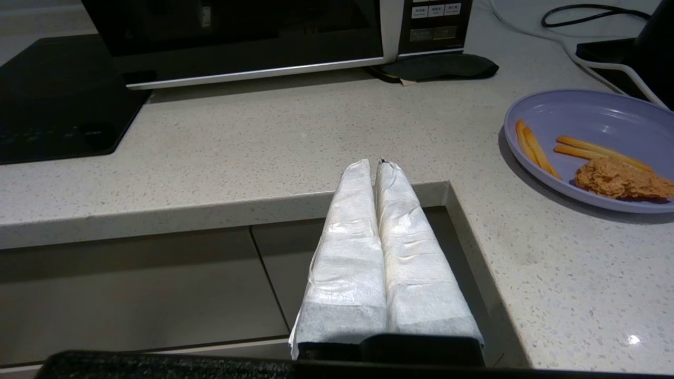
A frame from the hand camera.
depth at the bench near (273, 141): 0.414 m.
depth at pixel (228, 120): 0.455 m.
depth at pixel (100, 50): 0.653 m.
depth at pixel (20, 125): 0.499 m.
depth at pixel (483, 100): 0.434 m.
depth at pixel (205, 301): 0.476 m.
